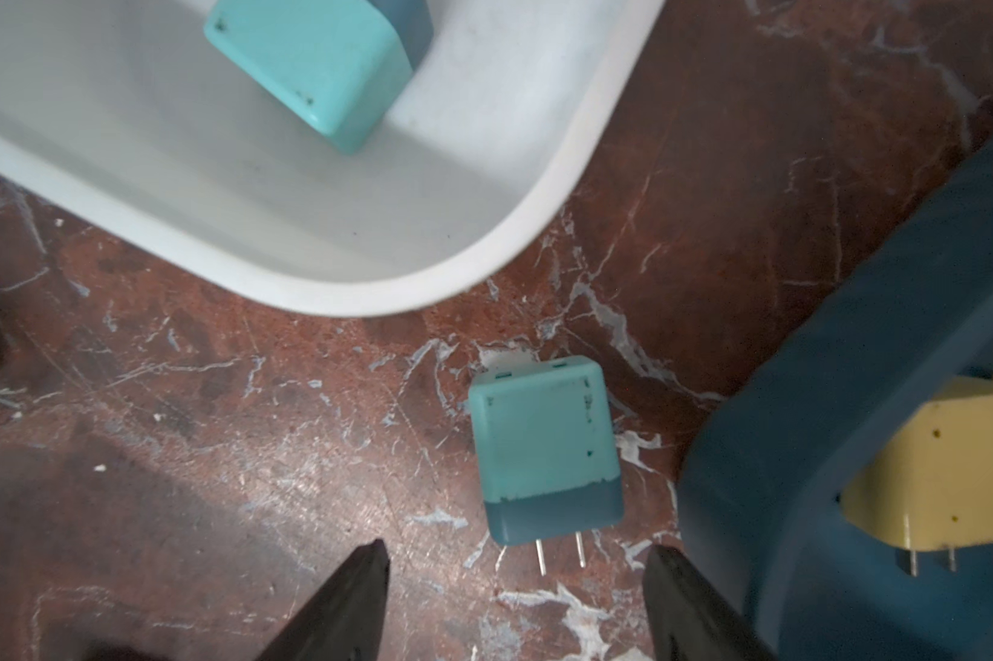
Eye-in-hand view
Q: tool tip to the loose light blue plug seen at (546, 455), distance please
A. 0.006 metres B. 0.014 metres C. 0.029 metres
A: C
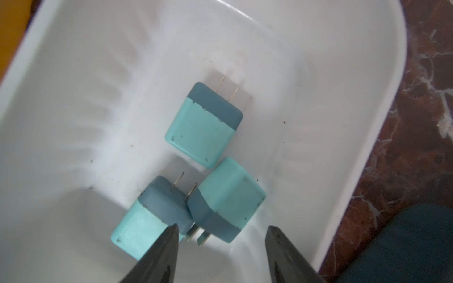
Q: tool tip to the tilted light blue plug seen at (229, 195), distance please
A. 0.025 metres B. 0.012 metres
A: A
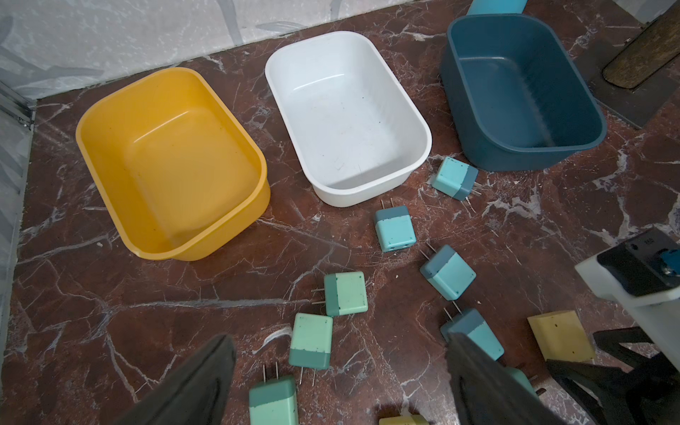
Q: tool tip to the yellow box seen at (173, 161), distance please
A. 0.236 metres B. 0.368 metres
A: B
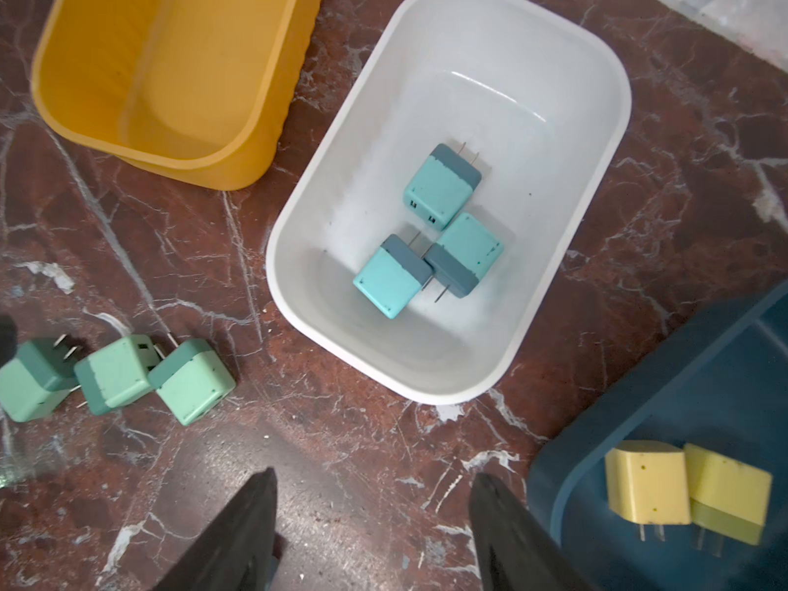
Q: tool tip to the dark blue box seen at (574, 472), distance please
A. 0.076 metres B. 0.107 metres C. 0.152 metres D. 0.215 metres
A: C
